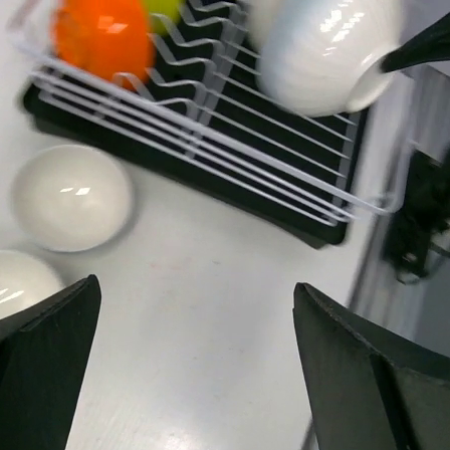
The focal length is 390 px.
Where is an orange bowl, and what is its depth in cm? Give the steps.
Position in the image: (99, 34)
Edges: (55, 44), (152, 44)
Apparent size = 152 - 55 = 97 px
True size ≈ 9.7 cm
Distance from the camera = focal length * true size / apparent size = 390 * 9.7 / 97 = 39.0 cm
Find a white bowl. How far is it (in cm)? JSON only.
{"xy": [73, 190], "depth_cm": 43.5}
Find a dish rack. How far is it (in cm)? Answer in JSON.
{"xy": [303, 160], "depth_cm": 49.6}
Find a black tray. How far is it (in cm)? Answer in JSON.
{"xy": [53, 120], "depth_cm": 43.2}
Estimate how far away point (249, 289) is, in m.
0.486
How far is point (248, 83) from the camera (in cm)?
50.6
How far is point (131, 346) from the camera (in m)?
0.431
